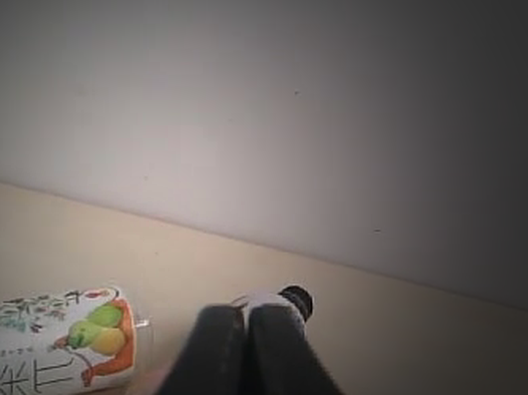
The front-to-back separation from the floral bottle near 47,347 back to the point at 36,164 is 32.9 centimeters.
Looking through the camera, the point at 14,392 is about 52.6 centimeters away.
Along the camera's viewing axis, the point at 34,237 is 76.4 centimeters out.
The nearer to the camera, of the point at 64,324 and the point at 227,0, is the point at 64,324.
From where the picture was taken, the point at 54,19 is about 77.1 centimeters away.
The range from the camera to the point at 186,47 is 73.9 centimeters.
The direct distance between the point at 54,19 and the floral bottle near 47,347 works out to 37.7 centimeters.
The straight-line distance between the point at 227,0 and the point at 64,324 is 33.3 centimeters.
